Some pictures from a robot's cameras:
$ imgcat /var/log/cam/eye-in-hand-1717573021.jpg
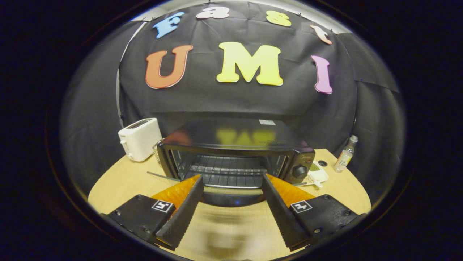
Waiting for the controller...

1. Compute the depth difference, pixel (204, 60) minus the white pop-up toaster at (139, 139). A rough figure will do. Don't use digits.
eleven centimetres
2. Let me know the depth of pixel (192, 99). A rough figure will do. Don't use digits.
forty-eight centimetres
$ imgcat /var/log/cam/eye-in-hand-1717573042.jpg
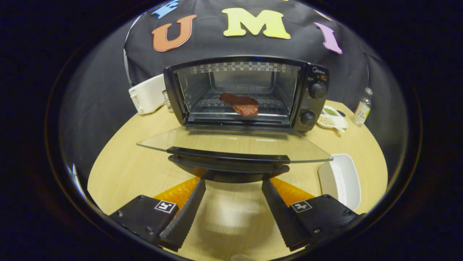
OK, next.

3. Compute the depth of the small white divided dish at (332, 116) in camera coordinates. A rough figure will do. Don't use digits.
thirty-one centimetres
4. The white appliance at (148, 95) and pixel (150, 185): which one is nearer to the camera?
pixel (150, 185)
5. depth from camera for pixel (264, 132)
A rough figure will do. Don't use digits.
twenty-nine centimetres
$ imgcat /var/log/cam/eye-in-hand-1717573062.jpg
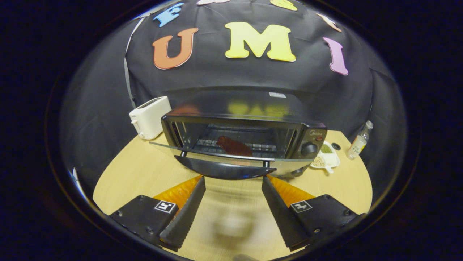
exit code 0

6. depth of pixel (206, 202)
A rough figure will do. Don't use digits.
twenty-three centimetres
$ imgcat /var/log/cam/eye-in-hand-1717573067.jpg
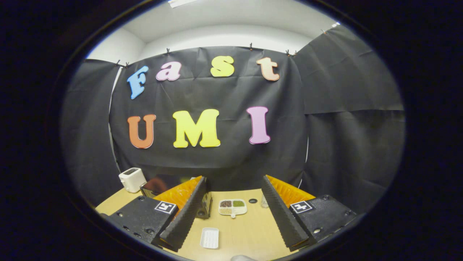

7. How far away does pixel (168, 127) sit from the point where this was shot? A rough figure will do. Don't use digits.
seventy-eight centimetres
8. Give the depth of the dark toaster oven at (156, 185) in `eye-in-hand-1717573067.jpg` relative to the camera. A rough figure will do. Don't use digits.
forty-five centimetres
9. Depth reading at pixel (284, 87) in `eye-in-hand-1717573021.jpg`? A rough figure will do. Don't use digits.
forty-six centimetres
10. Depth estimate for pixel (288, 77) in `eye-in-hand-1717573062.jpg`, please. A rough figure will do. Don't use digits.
forty-eight centimetres
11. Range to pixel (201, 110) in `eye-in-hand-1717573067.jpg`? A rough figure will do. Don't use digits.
eighty centimetres
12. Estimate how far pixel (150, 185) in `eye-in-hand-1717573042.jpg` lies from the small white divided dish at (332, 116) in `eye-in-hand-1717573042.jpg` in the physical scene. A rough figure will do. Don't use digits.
fifty-eight centimetres
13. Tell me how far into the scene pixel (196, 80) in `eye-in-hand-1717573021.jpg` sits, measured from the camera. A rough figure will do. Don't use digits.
forty-five centimetres
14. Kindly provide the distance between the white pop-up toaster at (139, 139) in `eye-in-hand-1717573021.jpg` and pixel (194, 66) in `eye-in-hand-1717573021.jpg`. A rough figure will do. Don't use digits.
forty-three centimetres
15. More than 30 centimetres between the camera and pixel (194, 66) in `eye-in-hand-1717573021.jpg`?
yes
